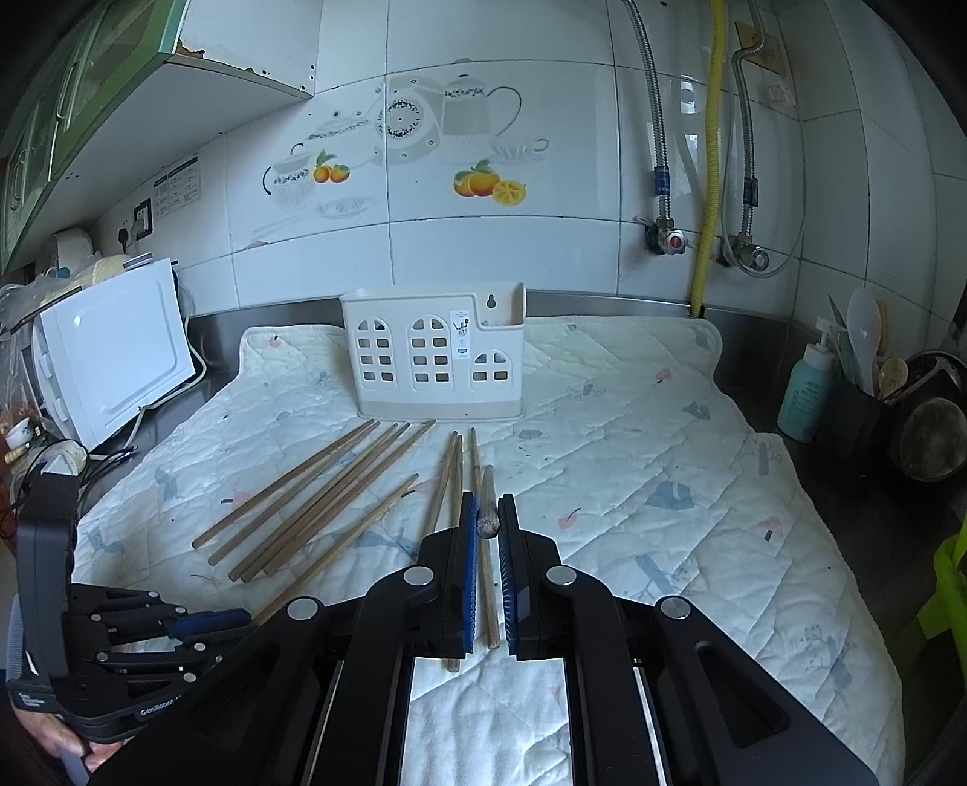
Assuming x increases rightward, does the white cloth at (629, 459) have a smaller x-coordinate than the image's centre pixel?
no
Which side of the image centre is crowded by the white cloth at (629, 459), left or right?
right
